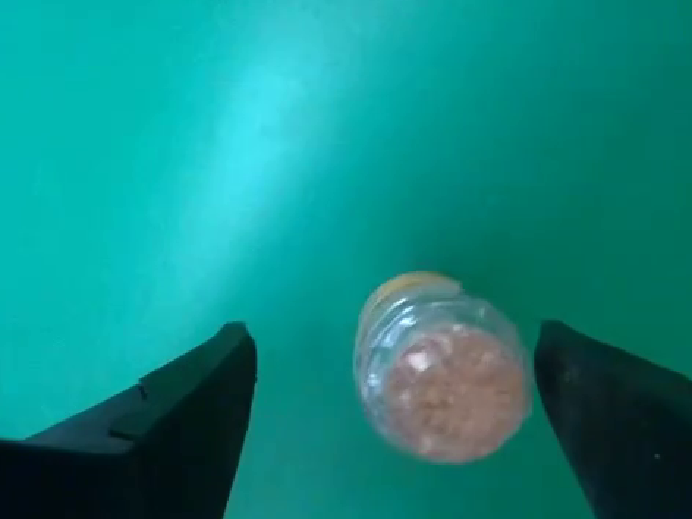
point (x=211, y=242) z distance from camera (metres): 0.18
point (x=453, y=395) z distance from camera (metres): 0.10
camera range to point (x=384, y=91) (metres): 0.17
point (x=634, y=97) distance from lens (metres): 0.17
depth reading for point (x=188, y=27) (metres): 0.17
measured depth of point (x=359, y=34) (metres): 0.17
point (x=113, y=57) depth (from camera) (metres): 0.17
